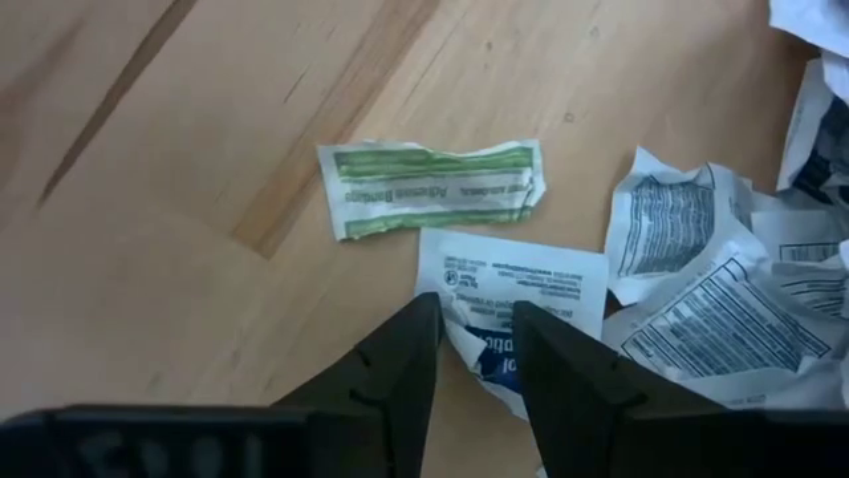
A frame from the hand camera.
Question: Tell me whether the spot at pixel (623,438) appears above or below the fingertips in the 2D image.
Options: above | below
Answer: below

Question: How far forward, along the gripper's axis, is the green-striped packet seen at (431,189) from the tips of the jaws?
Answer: 0.006 m

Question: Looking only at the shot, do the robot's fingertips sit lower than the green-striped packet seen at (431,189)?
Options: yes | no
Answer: yes

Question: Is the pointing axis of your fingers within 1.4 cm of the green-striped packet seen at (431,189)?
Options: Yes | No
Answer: No

